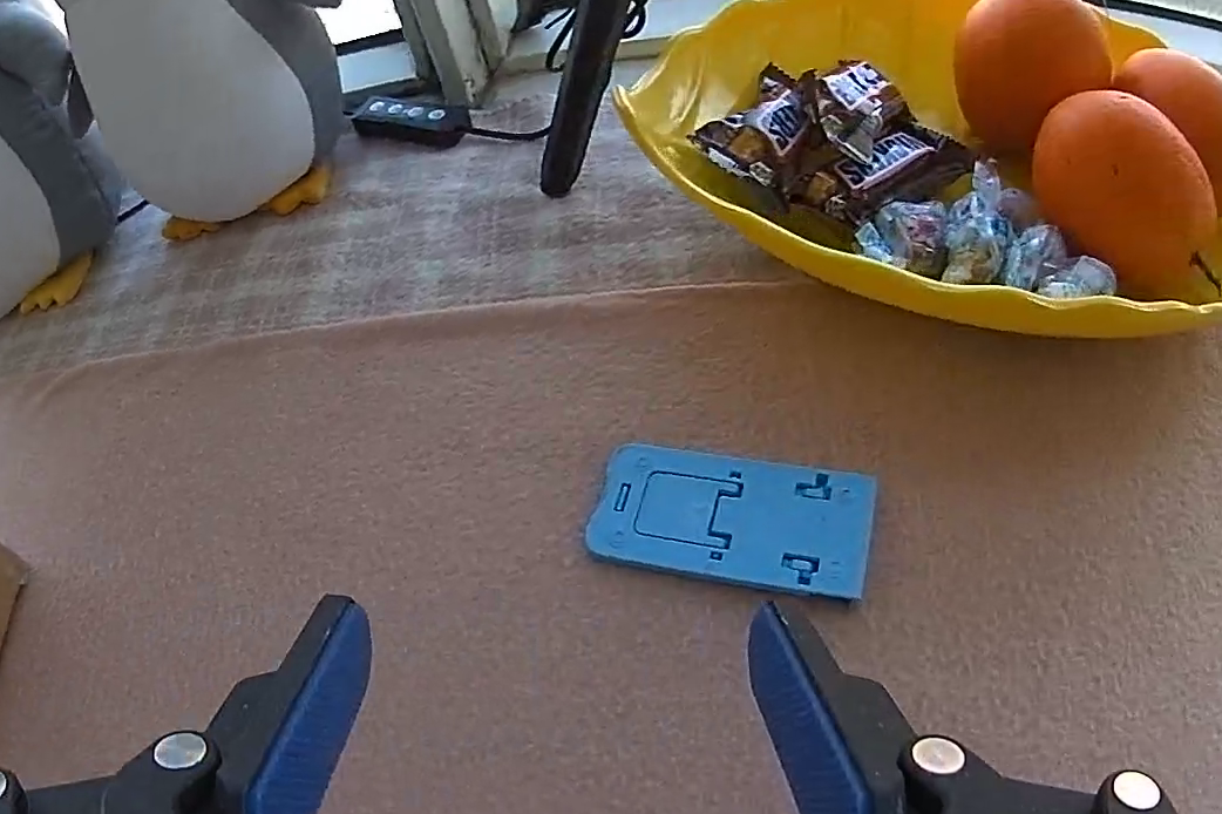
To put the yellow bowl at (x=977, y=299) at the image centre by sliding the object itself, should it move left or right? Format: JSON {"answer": "left"}
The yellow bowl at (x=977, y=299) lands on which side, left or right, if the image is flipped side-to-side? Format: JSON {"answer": "left"}
